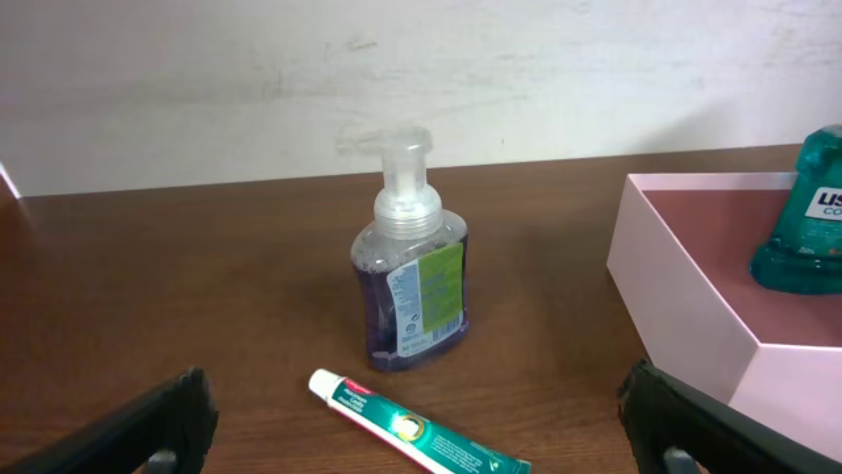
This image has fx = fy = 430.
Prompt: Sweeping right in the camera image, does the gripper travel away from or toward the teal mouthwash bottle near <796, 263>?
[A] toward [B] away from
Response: [A]

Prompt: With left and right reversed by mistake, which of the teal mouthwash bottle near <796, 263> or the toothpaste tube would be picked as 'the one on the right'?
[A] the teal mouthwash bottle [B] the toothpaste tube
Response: [B]

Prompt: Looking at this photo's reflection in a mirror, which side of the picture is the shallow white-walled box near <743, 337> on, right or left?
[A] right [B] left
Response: [B]

